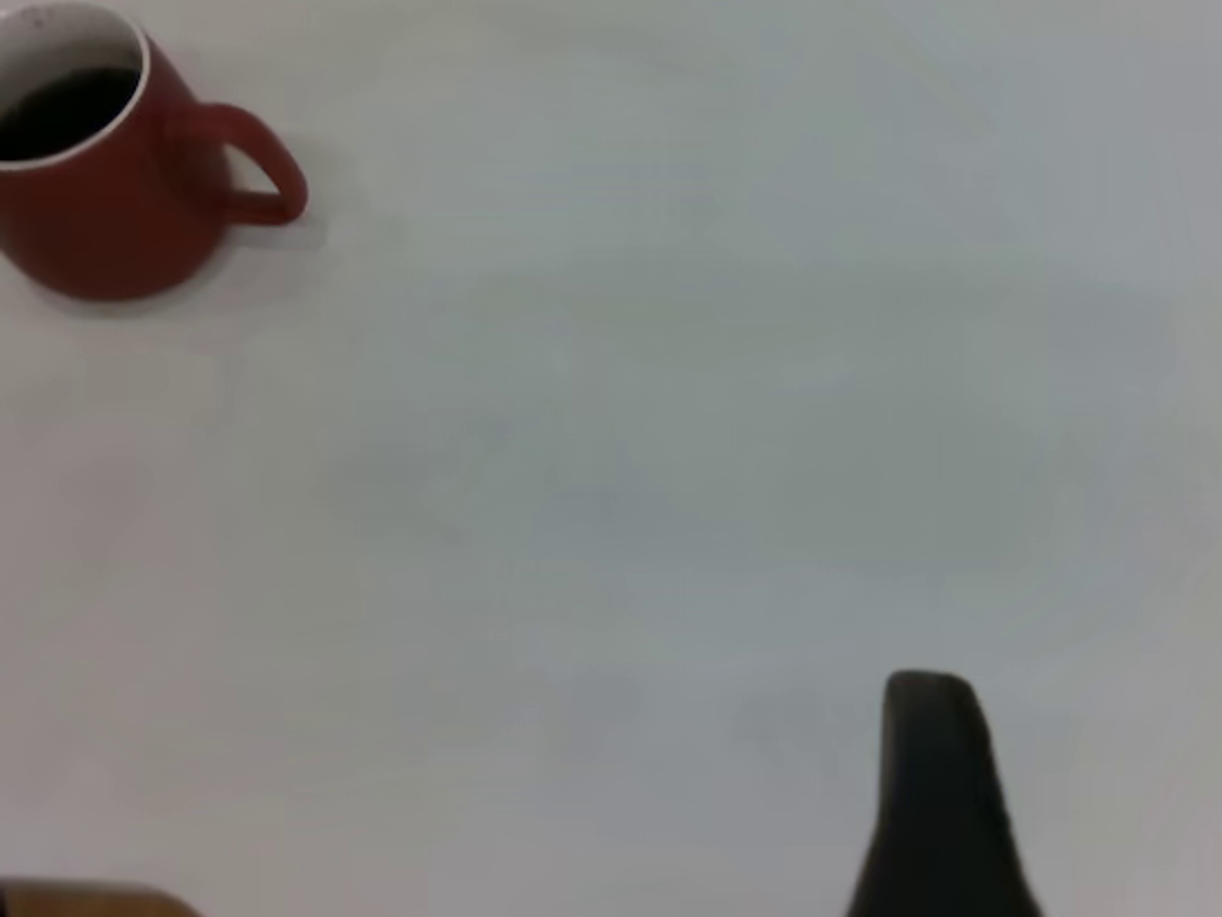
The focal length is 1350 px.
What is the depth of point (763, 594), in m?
0.494
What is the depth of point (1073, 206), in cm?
57.6
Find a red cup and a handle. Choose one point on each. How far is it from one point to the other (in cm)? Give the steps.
Red cup: pixel (117, 215), depth ≈ 50.9 cm
Handle: pixel (215, 123), depth ≈ 51.1 cm
Difference in the image plane ≈ 5.0 cm
Depth difference = 51.1 - 50.9 = 0.2 cm
Total distance = √(difference in the image plane² + depth difference²) = √(5.0² + 0.2²) = 5.0 cm
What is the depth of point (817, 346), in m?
0.544
